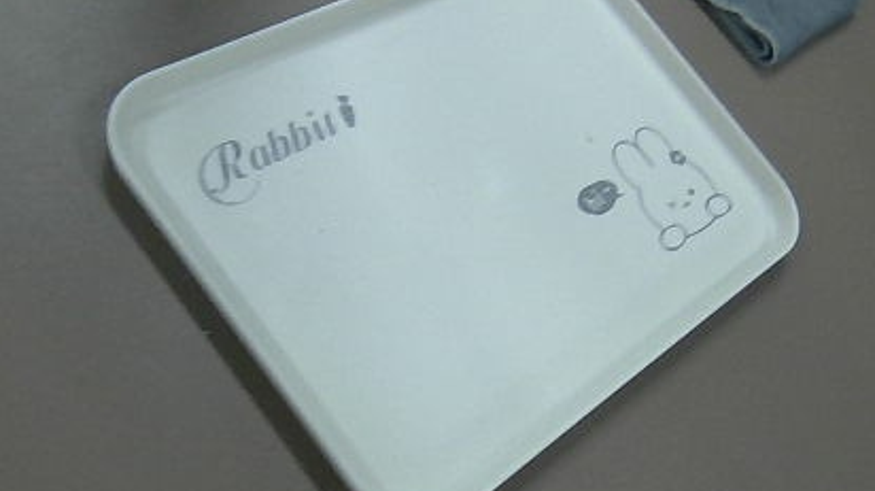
* **depth reading for the tray @ x=455, y=194:** 458 mm
* **the tray @ x=455, y=194 physical width:** 222 mm
